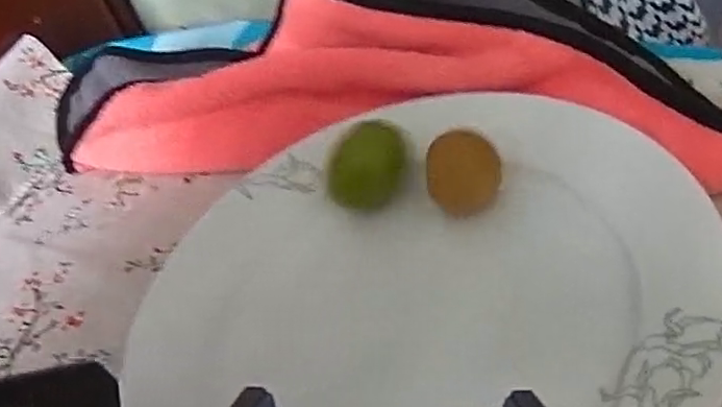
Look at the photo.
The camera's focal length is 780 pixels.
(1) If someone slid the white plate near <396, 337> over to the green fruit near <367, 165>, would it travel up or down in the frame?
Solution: Up.
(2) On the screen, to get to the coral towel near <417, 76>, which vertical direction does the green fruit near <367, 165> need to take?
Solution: Up.
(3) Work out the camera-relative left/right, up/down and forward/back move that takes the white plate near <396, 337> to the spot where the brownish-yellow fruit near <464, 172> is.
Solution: 0.024 metres right / 0.054 metres up / 0.016 metres forward.
